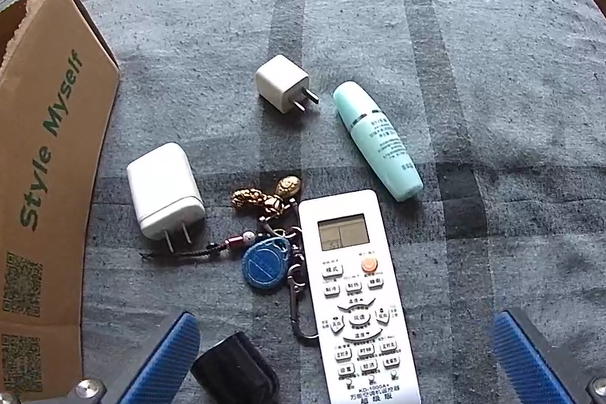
Question: What's smaller in real life, the teal tube or the white remote control?
Answer: The teal tube

Question: Toward which side of the frame must the blue tag be moved to get to the white remote control? Say left or right.
Answer: Right

Question: Which direction, right or left, would a robot push the small white charger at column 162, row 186 to get it to the teal tube?
Answer: Right

Question: Picture-wise, is the white remote control up or down from the teal tube?
Answer: Down

Question: Quick check: is the blue tag more than 0.5 inches wide? Reply YES or NO.
Answer: YES

Question: In image coordinates, must the small white charger move up or down to reach the white remote control?
Answer: Down

